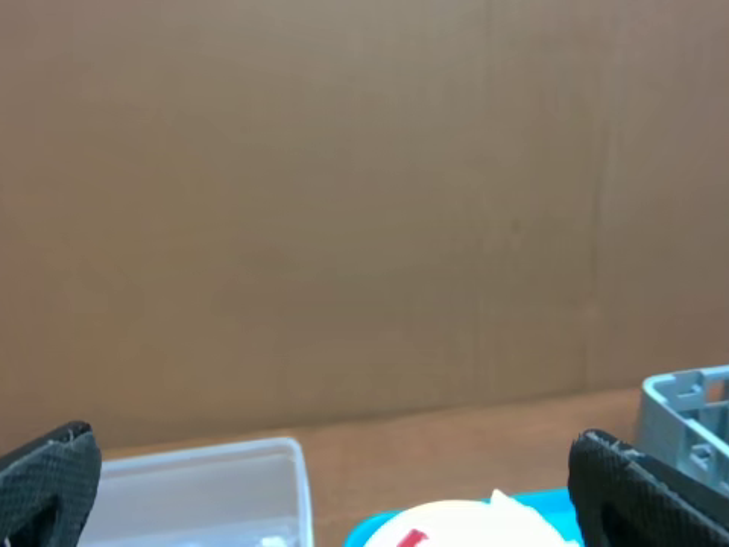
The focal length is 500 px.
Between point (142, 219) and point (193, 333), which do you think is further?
point (193, 333)

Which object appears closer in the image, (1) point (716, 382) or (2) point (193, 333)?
(1) point (716, 382)

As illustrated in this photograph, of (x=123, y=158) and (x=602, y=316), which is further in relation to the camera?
(x=602, y=316)

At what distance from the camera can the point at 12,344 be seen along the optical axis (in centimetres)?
58.2

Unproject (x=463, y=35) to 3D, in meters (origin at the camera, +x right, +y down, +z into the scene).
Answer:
(0.102, -0.244, 0.512)

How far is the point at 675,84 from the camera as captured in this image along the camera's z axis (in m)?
0.55

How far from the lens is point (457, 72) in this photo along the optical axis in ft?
1.71

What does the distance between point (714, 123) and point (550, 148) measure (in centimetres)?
18.8

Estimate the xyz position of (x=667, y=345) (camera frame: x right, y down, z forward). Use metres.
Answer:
(0.393, 0.094, 0.659)

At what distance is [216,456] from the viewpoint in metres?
0.44

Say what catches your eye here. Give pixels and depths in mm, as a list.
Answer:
- tub [214, 479]: 448 mm
- cardboard wall [304, 198]: 550 mm

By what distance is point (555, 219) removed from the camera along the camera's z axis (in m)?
0.59

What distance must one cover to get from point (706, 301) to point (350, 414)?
47.6cm

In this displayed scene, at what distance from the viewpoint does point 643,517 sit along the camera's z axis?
0.252ft

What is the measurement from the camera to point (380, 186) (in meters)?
0.55

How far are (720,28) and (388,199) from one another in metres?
0.39

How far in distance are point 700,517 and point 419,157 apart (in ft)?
1.67

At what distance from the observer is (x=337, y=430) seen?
0.63 meters
